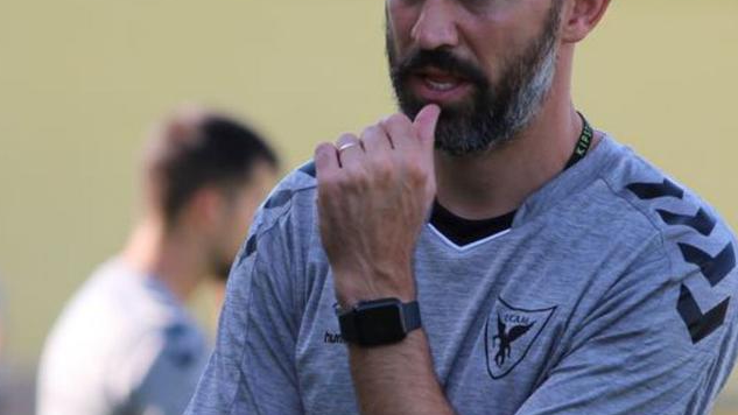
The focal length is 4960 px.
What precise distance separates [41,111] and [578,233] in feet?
131

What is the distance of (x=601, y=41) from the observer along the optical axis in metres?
46.3

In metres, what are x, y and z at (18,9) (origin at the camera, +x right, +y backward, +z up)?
(-3.30, -46.67, 1.86)

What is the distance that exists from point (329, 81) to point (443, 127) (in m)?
40.1

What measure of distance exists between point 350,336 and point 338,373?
1.08ft

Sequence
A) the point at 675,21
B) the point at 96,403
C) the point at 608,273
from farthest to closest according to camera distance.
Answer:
1. the point at 675,21
2. the point at 96,403
3. the point at 608,273

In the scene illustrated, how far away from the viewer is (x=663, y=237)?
6.84 metres

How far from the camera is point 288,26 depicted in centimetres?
4704

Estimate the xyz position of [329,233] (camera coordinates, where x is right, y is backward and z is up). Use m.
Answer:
(-0.05, -6.68, -0.04)

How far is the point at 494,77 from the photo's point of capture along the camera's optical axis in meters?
6.82

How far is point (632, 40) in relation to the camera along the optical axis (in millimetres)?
46504

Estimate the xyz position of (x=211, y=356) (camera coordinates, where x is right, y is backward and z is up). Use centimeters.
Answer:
(-23, -733, -22)

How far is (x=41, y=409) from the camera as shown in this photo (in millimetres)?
12261

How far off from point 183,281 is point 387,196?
545 cm

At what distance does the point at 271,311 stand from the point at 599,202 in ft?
1.66

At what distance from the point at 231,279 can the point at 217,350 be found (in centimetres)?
12

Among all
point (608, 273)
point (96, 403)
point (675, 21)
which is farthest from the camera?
point (675, 21)

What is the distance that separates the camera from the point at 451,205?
23.1ft

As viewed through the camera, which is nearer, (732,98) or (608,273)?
(608,273)

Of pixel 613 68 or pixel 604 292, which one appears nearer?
pixel 604 292

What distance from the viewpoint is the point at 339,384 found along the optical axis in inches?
270

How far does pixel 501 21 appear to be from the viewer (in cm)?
681

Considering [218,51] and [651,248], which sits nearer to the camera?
[651,248]
